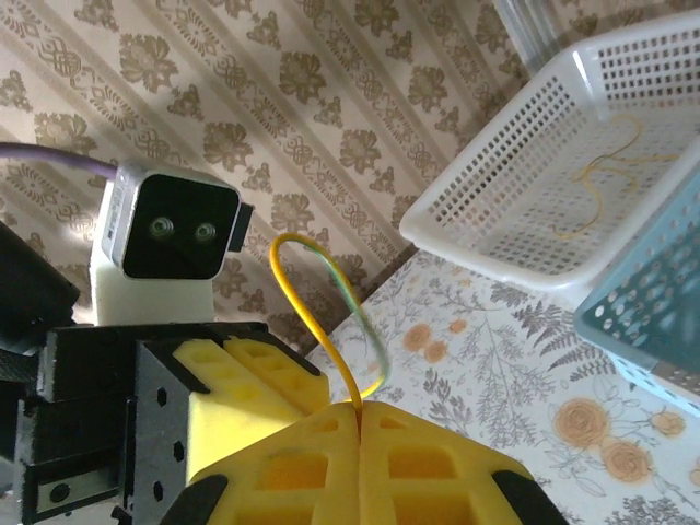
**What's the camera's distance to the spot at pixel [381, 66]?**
0.618 m.

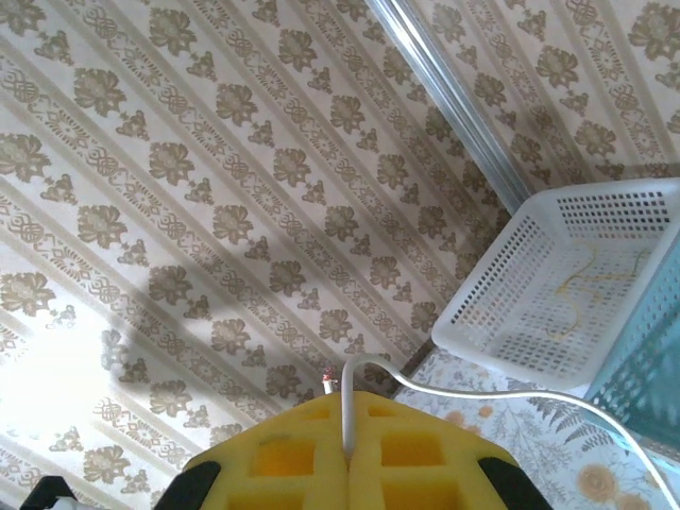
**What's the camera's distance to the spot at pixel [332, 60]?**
0.720 m.

